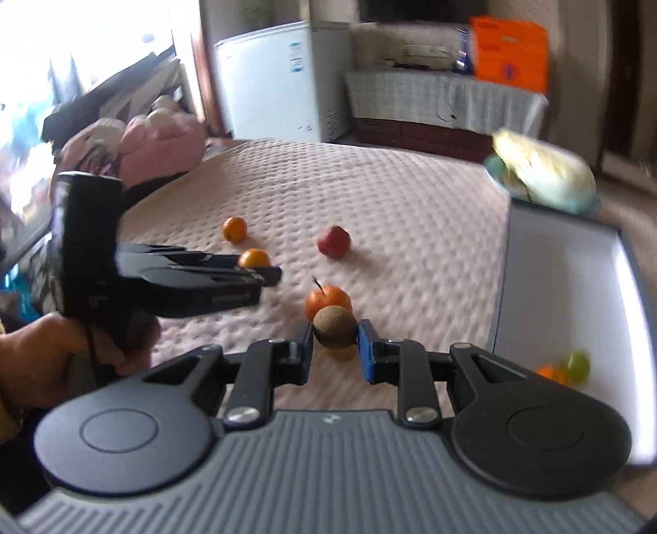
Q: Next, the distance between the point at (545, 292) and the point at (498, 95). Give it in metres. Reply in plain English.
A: Somewhere around 1.51 metres.
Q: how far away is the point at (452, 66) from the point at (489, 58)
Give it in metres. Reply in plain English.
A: Best guess: 0.48 metres.
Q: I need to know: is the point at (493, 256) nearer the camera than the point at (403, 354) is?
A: no
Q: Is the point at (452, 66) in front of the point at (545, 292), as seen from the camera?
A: no
